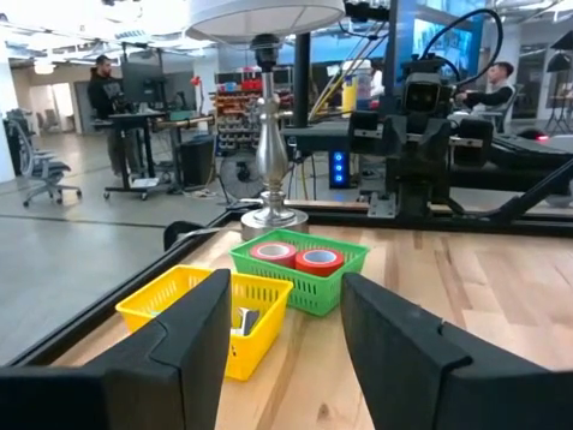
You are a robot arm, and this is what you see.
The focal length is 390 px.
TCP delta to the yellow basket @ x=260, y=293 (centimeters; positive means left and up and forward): (+0.1, -17.4, +29.4)
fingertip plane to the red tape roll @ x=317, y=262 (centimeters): 34.9
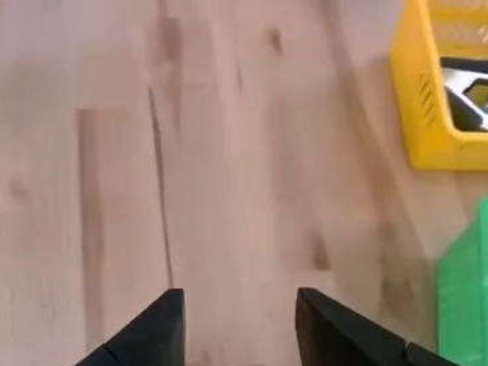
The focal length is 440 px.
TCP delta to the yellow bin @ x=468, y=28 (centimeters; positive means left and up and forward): (-15.0, +8.4, +20.0)
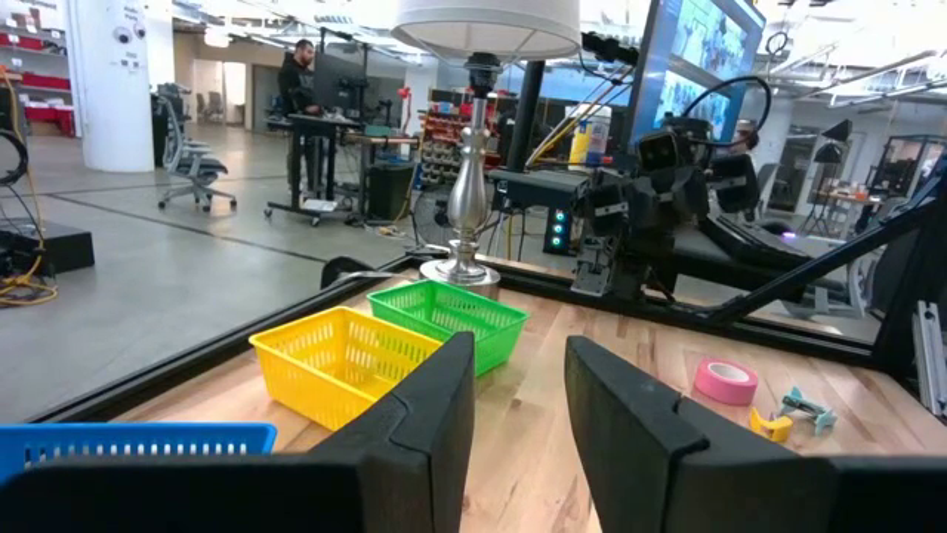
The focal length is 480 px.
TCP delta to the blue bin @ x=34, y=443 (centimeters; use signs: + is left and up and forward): (+27.3, -13.6, +13.3)
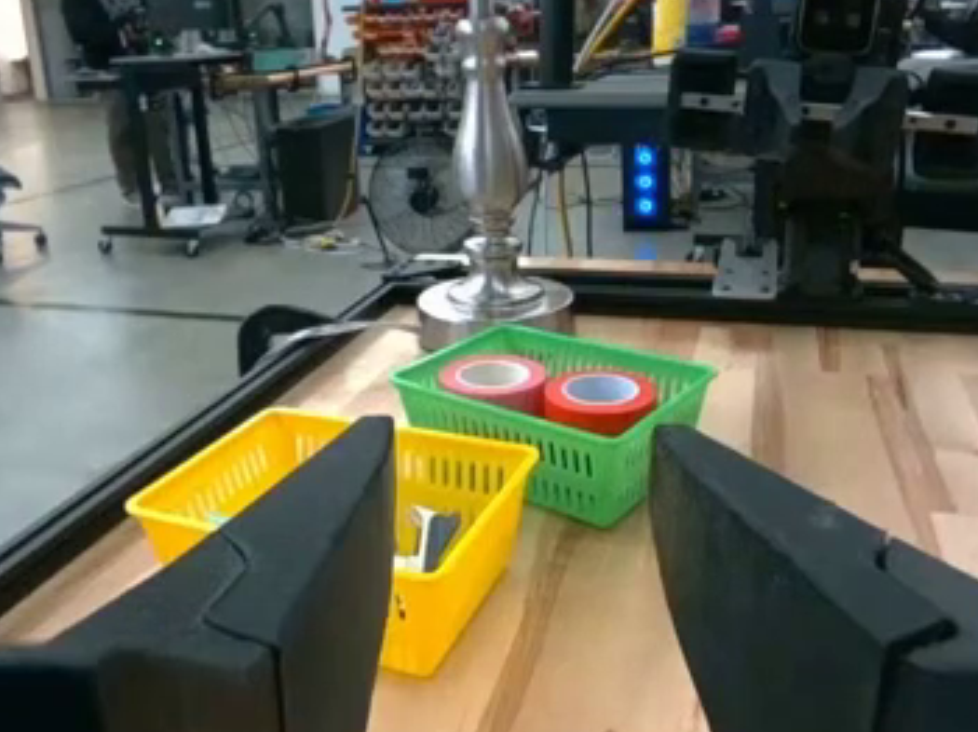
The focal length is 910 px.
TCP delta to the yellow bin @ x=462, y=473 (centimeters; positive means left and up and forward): (+0.1, -17.5, +29.7)
